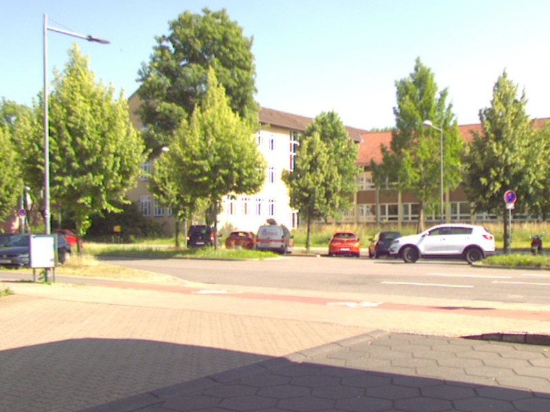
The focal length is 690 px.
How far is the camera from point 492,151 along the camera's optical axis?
103 feet

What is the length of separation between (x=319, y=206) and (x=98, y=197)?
15.2 metres

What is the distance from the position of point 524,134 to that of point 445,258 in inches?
325

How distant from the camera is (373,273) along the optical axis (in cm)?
2428

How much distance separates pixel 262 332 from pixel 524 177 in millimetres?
25509

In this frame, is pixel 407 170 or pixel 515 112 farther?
pixel 407 170

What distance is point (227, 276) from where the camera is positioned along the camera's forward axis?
24594mm

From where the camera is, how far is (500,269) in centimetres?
2471

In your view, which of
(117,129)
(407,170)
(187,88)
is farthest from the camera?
(187,88)

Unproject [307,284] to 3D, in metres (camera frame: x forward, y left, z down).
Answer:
(20.91, -1.02, 2.33)

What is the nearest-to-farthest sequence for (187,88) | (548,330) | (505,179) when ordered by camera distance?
(548,330), (505,179), (187,88)

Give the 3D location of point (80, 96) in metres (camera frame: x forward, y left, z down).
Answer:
(26.90, 7.33, -4.02)

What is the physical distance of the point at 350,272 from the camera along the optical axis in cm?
2537

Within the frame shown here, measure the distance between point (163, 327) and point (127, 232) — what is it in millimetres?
53945

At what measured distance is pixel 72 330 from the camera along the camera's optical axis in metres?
10.1

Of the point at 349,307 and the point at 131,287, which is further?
the point at 131,287

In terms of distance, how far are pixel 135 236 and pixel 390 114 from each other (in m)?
24.8

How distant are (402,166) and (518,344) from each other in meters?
45.2

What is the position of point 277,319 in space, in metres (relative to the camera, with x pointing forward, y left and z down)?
(10.79, -0.06, 1.73)

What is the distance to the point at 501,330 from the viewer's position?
9472mm

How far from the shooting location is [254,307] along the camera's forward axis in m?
13.0

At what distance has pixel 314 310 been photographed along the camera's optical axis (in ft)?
41.0

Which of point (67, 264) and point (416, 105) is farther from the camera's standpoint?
point (416, 105)
